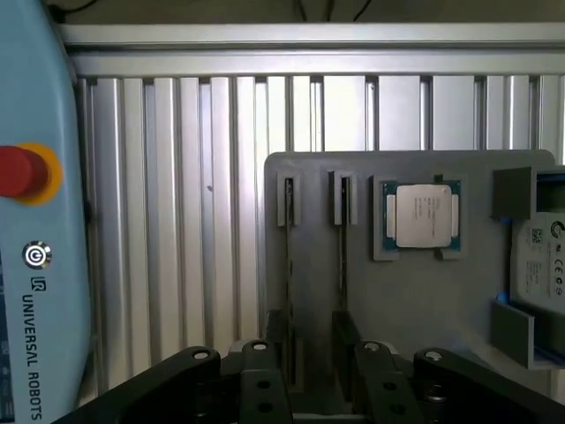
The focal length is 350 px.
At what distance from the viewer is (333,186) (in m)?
0.225

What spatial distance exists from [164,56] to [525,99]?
0.265 meters

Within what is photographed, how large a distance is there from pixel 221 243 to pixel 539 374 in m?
0.253

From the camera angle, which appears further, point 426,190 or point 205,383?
point 426,190

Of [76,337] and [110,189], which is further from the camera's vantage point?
[110,189]

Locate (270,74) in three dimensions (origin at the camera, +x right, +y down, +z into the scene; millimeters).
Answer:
(-8, -102, 249)

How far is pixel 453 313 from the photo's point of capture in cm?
24.8

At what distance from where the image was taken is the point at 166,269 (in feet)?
0.831

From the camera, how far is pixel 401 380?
8.7 centimetres

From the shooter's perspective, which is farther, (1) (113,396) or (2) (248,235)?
(2) (248,235)

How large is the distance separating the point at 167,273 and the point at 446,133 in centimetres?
22.7

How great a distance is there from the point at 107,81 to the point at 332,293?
22.1cm

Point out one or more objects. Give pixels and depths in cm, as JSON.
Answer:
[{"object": "red button", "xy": [22, 172], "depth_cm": 18.8}, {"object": "ribbed aluminium table", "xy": [177, 222], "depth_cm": 25.3}, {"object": "drive", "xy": [540, 266], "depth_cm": 21.4}, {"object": "grey holder plate", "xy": [415, 301], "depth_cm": 24.7}, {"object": "square silver processor", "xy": [424, 215], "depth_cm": 23.2}, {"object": "ram", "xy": [289, 266], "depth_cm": 24.1}]

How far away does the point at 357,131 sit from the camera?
0.820 feet

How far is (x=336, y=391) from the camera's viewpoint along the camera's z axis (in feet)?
0.813

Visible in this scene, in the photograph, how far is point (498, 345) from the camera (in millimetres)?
241

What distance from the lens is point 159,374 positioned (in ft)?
0.295

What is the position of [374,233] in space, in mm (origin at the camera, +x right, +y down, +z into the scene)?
(63, 12, 236)
